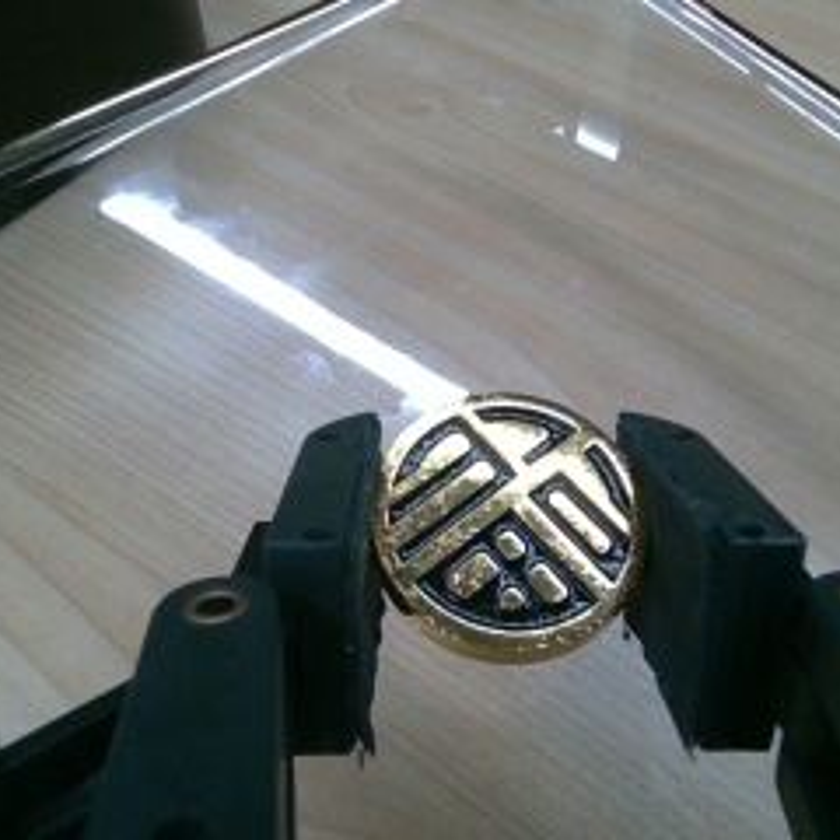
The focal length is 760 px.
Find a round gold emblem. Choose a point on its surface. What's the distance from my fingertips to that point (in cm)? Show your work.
Where the fingertips would meet: at (492, 464), depth ≈ 11.2 cm
Round gold emblem: at (509, 526), depth ≈ 8.7 cm
Ahead = object depth - fingertip depth = 8.7 - 11.2 = -2.5 cm
Right of the fingertips ≈ 0.0 cm
Down from the fingertips ≈ 0.6 cm
Total distance = √(ahead² + right² + down²) = √((-2.5)² + 0.0² + 0.6²) = 2.6 cm
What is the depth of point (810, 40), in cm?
26.9
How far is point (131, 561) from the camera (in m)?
0.160
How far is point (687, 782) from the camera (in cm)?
14.3
